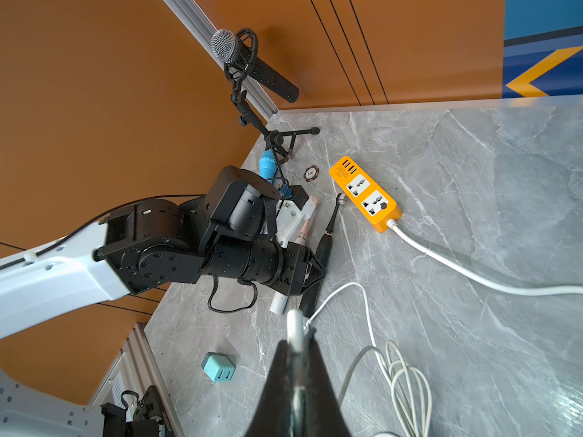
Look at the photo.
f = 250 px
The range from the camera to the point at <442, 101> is 43.5 centimeters.
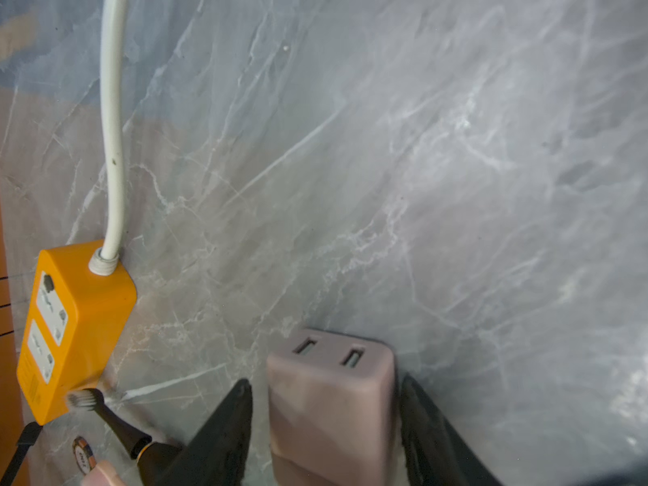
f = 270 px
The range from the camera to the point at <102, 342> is 18.7 centimeters.
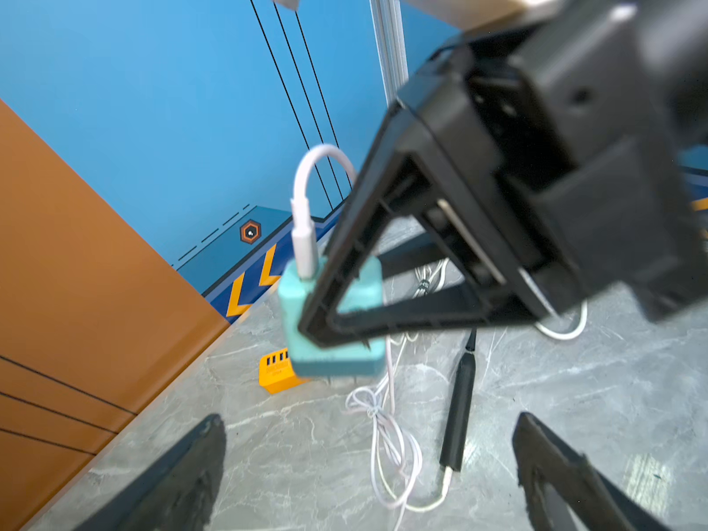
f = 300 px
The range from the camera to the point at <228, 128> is 49.4 centimeters.
